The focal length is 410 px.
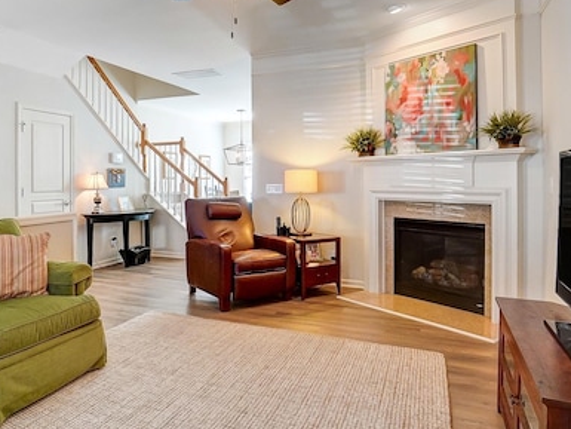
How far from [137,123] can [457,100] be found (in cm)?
500

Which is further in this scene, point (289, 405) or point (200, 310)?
point (200, 310)

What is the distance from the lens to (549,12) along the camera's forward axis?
316 centimetres

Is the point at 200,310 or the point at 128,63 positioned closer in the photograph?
the point at 200,310

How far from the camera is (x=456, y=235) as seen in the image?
4144 mm

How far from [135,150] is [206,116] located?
355 cm

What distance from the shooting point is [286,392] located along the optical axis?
96.7 inches

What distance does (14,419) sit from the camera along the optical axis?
2.05 metres

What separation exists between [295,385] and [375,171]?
260cm

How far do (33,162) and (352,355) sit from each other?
4.37 m

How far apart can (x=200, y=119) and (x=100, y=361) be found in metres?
8.28

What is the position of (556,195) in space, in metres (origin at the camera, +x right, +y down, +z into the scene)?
(1.96, -0.15, 3.17)

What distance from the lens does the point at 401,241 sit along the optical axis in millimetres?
4536

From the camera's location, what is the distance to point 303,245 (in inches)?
170

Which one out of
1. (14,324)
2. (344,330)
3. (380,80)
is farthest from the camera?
(380,80)

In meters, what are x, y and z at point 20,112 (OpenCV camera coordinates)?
(-3.21, -1.23, 4.62)

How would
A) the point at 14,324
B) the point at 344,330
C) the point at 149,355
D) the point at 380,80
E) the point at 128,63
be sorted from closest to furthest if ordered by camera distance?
1. the point at 14,324
2. the point at 149,355
3. the point at 344,330
4. the point at 380,80
5. the point at 128,63

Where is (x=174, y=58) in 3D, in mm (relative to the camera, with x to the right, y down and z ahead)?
(-1445, -2005, 5079)

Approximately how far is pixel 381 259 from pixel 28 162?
4.36 metres

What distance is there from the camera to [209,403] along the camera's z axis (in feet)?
7.55

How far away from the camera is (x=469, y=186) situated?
3827mm

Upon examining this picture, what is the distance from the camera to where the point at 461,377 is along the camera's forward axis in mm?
2731

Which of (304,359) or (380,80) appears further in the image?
(380,80)
